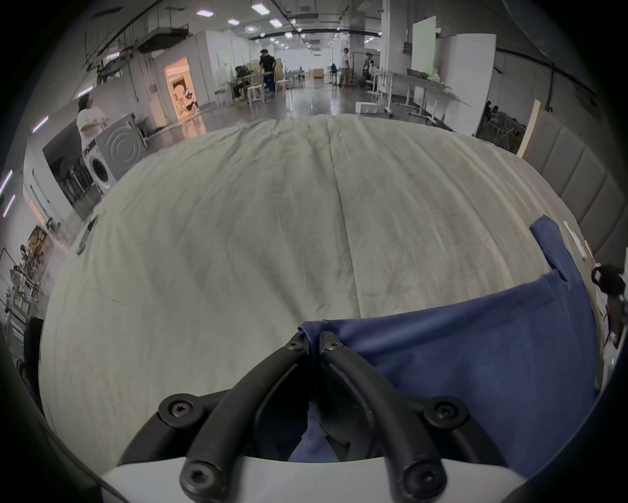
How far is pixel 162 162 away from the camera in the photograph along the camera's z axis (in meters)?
0.430

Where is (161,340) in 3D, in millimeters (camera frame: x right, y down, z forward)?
(-159, 92, 136)

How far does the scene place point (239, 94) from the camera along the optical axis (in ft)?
12.502

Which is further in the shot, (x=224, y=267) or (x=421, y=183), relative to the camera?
(x=421, y=183)

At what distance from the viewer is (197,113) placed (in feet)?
12.709

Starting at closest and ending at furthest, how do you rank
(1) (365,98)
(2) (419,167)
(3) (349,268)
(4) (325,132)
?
(3) (349,268) → (2) (419,167) → (4) (325,132) → (1) (365,98)

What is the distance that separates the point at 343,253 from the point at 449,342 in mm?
134

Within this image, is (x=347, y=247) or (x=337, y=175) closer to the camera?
(x=347, y=247)

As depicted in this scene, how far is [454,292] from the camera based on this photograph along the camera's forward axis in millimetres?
154

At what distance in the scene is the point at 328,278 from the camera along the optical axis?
0.173 meters

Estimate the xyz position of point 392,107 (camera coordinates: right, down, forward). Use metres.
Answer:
(1.491, -2.752, 2.653)

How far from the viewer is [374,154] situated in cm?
32.3

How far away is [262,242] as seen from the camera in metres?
0.202

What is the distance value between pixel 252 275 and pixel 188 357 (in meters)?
0.105

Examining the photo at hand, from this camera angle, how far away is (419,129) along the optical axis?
1.510ft

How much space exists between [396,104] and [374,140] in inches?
164.82

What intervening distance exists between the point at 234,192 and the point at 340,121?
0.408 metres

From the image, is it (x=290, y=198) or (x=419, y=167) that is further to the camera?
(x=419, y=167)

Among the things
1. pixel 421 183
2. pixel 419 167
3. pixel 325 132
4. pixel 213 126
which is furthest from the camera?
pixel 213 126

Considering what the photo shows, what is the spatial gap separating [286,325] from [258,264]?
0.230 ft

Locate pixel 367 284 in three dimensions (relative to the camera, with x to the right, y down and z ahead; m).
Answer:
(0.050, 0.030, 0.167)

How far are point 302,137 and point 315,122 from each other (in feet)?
0.468

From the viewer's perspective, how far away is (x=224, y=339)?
0.141 meters
